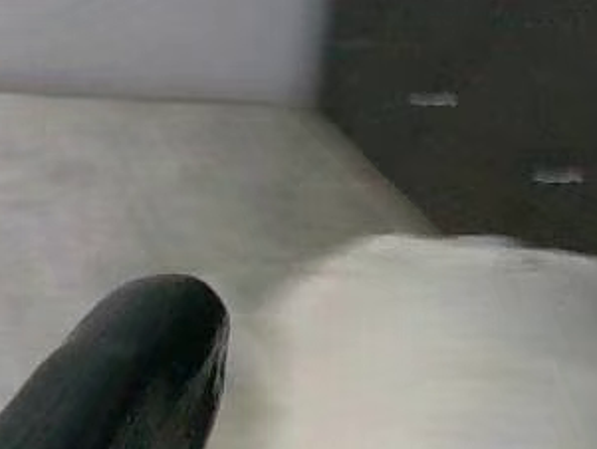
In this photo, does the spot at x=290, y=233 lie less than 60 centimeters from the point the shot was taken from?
No

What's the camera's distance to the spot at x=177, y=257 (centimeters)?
85.4 centimeters

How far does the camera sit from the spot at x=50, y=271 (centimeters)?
80.9 centimeters

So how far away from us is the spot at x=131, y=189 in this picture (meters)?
0.977 meters

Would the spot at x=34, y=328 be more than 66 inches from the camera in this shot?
No

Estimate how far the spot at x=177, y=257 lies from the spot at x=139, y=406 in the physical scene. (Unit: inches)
30.9 inches

